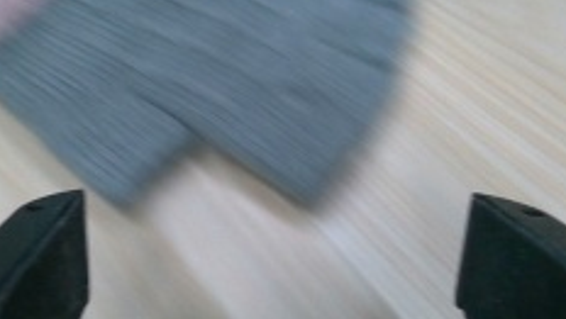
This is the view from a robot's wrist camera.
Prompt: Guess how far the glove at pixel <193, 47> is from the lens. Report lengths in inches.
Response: 6.3in

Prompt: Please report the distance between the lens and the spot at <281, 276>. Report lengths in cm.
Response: 12.7cm

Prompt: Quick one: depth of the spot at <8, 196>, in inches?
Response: 5.2in

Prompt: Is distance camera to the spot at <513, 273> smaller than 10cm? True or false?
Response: true

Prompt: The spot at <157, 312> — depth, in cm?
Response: 12.0cm

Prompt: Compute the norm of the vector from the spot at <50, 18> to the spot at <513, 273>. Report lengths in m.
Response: 0.148m

